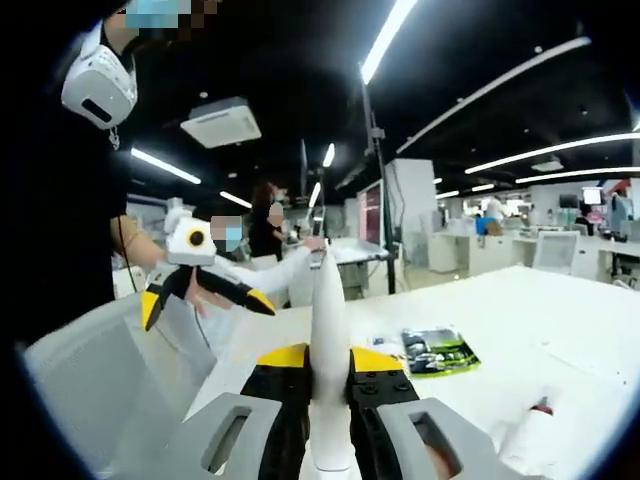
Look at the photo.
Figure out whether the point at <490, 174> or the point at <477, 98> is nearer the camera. point at <477, 98>
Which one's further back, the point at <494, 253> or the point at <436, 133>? point at <436, 133>
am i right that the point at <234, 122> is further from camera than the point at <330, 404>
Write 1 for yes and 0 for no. 1
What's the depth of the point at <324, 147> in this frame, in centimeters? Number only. 397
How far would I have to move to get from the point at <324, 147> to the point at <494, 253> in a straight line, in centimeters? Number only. 360
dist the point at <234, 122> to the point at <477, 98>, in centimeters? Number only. 349
